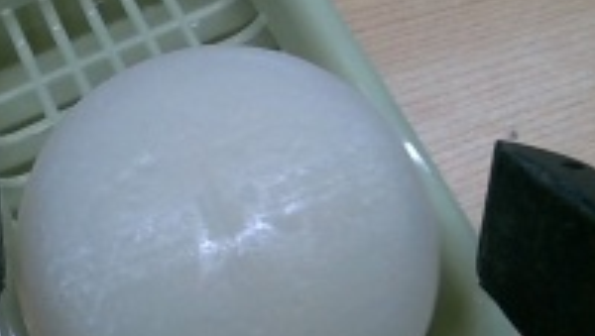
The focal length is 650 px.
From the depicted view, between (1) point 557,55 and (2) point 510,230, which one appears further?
(1) point 557,55

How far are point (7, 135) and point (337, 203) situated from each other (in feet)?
0.278

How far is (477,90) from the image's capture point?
16.9 cm

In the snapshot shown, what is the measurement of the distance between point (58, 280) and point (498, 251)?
0.199 ft

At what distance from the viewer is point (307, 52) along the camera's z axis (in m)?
0.135

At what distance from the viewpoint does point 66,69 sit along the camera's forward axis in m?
0.136

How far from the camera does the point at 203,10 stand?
145 millimetres

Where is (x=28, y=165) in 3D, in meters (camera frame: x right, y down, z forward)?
(-0.057, -0.001, 0.129)

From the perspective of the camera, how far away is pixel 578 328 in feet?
0.278

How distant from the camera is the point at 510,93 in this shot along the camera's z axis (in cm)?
17.0

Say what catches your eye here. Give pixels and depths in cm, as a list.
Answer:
- white ball [227, 251]: 7.4 cm

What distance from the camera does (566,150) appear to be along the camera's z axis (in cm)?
16.7

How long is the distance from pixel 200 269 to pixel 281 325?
11 mm

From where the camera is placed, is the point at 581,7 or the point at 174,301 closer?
the point at 174,301

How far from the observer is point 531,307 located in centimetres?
9.2

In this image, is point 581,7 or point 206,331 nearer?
point 206,331

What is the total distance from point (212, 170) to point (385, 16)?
10.6 cm

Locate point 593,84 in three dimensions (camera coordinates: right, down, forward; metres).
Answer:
(0.071, -0.021, 0.174)
